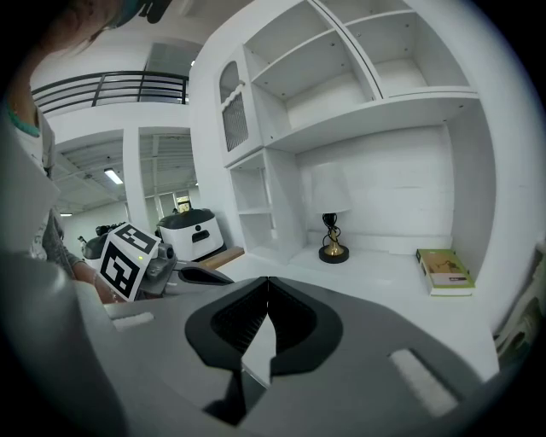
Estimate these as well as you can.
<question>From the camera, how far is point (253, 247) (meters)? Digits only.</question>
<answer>0.754</answer>
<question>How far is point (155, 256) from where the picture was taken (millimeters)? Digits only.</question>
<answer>141</answer>
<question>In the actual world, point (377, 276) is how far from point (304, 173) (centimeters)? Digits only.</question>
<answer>54.5</answer>
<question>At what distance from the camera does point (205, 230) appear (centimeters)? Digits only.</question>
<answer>108.3</answer>
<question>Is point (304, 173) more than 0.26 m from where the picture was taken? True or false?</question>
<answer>true</answer>
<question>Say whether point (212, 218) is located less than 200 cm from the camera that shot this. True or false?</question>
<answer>true</answer>
